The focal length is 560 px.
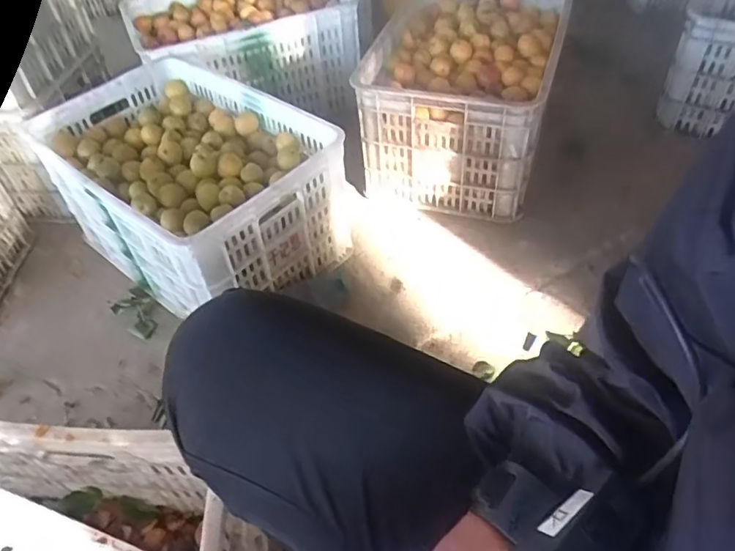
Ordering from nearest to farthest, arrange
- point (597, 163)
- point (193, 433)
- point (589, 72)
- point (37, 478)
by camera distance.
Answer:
point (193, 433), point (37, 478), point (589, 72), point (597, 163)

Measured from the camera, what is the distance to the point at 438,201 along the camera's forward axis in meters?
1.04

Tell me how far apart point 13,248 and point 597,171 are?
1.11 metres

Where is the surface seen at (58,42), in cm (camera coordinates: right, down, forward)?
(-55.4, -41.7, 100.7)

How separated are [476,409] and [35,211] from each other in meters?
1.05

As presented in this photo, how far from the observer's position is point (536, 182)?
986 millimetres

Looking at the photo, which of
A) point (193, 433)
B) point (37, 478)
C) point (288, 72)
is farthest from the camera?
point (288, 72)

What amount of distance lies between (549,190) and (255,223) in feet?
1.76

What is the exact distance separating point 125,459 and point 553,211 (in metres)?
0.82

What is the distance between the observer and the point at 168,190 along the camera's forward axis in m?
0.89

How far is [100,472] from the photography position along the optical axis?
24.55 inches

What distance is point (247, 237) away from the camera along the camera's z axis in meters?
0.81

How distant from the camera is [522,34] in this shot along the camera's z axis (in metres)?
0.85

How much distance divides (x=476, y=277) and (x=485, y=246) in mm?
58

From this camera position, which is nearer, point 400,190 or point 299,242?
point 299,242

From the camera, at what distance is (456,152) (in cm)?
93.3

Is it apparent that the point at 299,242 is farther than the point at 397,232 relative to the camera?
No

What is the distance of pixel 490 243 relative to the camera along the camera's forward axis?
39.89 inches

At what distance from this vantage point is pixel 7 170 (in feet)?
3.37

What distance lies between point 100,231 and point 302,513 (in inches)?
29.70

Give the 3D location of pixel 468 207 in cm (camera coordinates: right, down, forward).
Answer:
(18.6, -12.4, 102.8)

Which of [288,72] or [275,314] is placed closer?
[275,314]

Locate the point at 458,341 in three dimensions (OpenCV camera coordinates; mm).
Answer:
(151, 109, 932)
